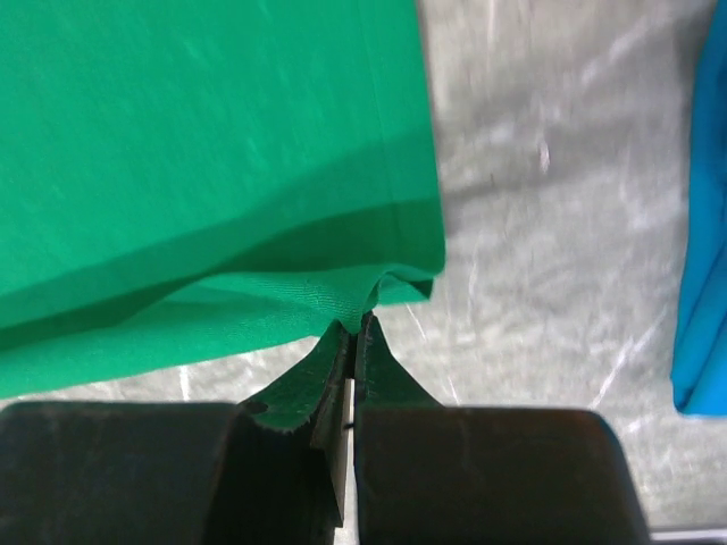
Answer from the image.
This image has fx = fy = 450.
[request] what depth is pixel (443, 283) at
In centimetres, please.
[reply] 20.8cm.
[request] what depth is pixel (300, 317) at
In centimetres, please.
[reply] 20.2cm.
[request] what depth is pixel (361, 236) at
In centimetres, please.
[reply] 19.3cm.
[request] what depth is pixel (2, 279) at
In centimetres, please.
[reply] 21.9cm.
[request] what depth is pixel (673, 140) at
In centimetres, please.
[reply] 16.7cm.
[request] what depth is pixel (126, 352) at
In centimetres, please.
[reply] 22.9cm.
